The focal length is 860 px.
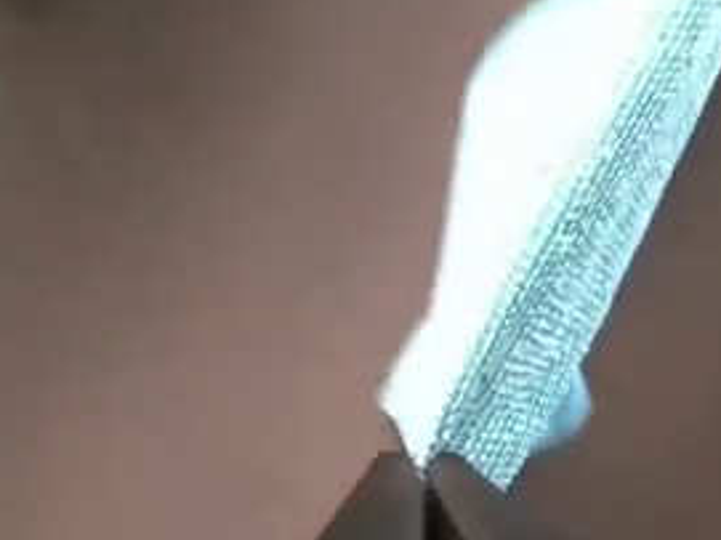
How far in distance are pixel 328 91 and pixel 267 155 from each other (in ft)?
0.089

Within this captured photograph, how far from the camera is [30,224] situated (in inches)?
10.35

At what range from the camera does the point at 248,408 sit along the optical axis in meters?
0.238

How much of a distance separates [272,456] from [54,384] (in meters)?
0.068

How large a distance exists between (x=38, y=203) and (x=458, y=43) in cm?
13.7

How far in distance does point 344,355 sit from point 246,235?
47 mm

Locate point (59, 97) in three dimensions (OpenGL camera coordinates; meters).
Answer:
(-0.095, 0.054, -0.276)

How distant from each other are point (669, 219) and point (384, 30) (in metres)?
0.102

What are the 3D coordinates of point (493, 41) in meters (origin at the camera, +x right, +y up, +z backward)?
(0.040, 0.068, -0.266)

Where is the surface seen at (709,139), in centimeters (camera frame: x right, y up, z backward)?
(9.9, 3.6, -24.9)

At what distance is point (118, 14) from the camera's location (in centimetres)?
28.3

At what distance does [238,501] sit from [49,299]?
84mm

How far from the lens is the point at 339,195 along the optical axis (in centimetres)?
25.6

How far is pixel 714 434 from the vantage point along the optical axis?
0.734 feet

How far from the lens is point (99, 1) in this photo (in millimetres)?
286

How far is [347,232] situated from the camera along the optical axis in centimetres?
25.2

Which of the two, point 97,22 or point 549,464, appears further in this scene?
point 97,22

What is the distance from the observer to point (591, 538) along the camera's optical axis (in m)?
0.219

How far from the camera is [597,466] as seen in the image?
224mm
